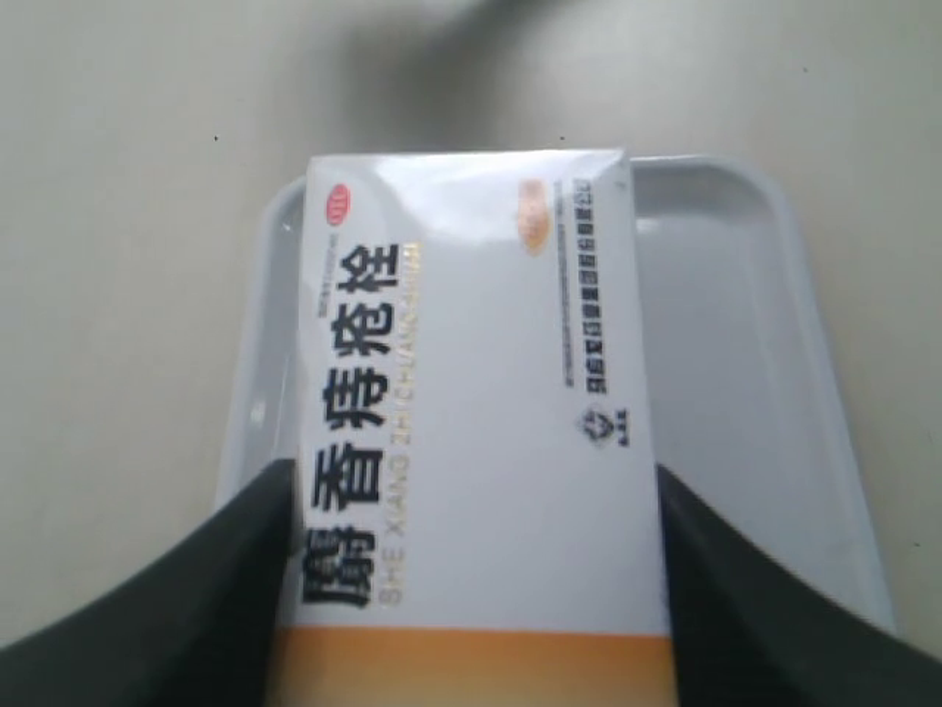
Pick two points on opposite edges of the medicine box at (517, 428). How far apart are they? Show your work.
Real size ≈ 4.8 cm
Edge pixels: (300, 428), (649, 428)
Size in pixels = 649 − 300 = 349 px
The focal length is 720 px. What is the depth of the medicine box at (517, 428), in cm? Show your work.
Distance from the camera = focal length × real size ÷ size in pixels = 720 × 4.8 ÷ 349 = 9.9 cm
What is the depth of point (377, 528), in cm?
9.5
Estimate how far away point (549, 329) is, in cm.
10.4
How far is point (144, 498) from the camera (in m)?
0.234
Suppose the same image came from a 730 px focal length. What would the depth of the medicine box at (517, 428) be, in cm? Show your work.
Distance from the camera = focal length × real size ÷ size in pixels = 730 × 4.8 ÷ 349 = 10.0 cm
